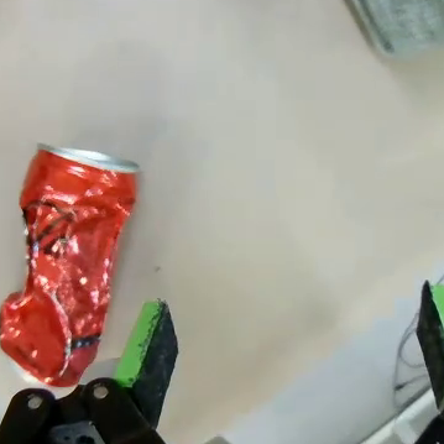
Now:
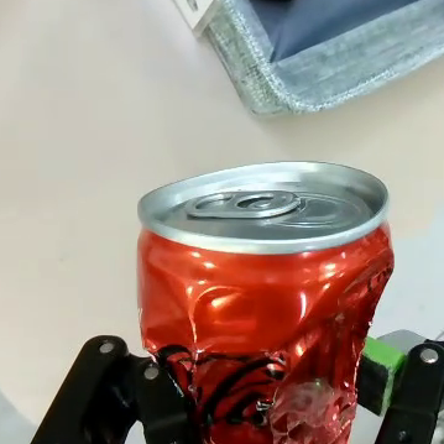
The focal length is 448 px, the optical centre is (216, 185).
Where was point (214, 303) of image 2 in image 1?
moved
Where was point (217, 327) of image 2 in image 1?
moved
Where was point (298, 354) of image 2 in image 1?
moved
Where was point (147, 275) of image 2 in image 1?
on the gripper
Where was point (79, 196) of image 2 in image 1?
[169, 179]
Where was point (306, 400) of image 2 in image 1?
moved
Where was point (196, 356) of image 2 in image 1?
moved
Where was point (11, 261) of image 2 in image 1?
hidden
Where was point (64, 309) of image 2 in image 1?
hidden
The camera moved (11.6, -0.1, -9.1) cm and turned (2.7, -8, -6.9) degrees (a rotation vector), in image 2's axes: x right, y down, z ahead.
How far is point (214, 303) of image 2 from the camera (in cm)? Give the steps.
Same point in image 1: it moved, so can't triangulate
Depth ~ 9.6 cm
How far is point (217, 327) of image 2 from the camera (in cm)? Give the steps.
Same point in image 1: it moved, so can't triangulate
Depth ~ 9.6 cm
